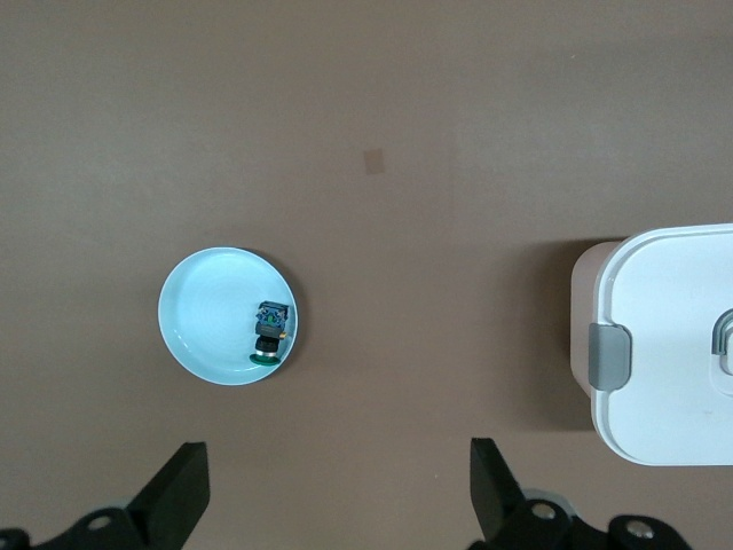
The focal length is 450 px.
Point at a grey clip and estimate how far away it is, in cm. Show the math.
Pixel: (607, 356)
Edges: (609, 392), (610, 324)
Size in pixels = √((610 - 609)² + (392 - 324)²) = 68 px
Real size ≈ 6.6 cm
Distance = focal length × real size / size in pixels = 450 × 6.6 / 68 = 43.7 cm
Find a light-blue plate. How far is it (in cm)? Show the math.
Pixel: (207, 315)
Edges: (158, 316), (297, 316)
Size in pixels = 297 - 158 = 139 px
Real size ≈ 18.4 cm
Distance = focal length × real size / size in pixels = 450 × 18.4 / 139 = 59.6 cm
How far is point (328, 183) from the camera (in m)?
0.561
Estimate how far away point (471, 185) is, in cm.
55.1
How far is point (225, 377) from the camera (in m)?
0.595
